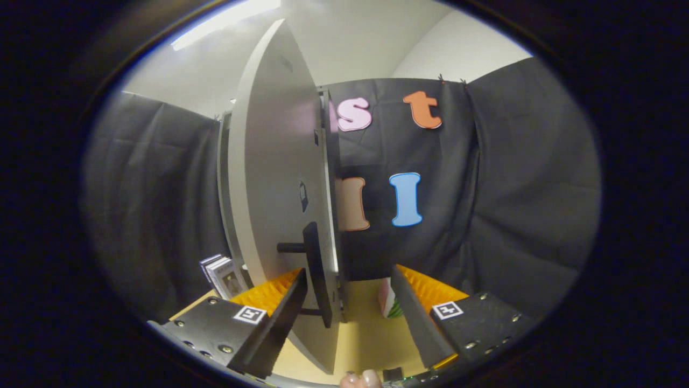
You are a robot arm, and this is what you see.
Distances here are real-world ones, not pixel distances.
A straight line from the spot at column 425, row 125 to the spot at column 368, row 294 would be 97.3 cm long.
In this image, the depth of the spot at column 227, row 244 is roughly 95.4 cm.
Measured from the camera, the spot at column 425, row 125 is 72.7 cm away.
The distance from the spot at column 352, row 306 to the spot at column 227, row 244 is 91.7 cm.
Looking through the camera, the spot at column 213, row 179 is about 92.5 cm away.
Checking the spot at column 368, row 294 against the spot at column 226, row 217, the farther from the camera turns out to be the spot at column 368, row 294.
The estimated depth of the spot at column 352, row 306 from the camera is 64.8 cm.
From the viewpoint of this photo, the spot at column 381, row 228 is 85.2 cm away.
